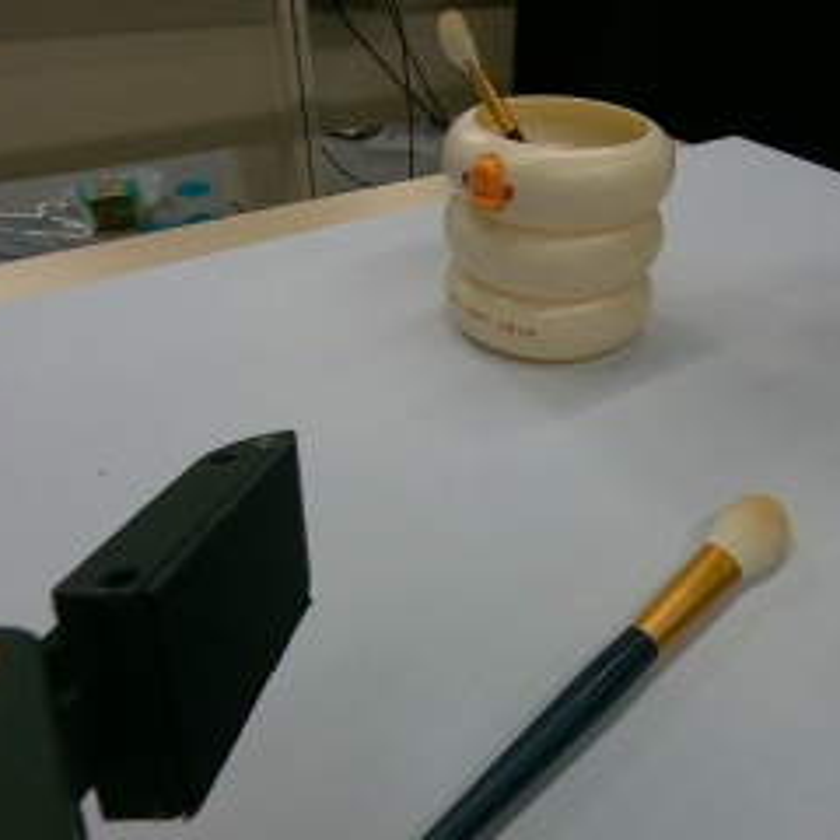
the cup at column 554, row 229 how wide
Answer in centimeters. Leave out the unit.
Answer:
9.8
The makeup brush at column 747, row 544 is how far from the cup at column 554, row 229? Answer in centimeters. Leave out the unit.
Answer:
14.7
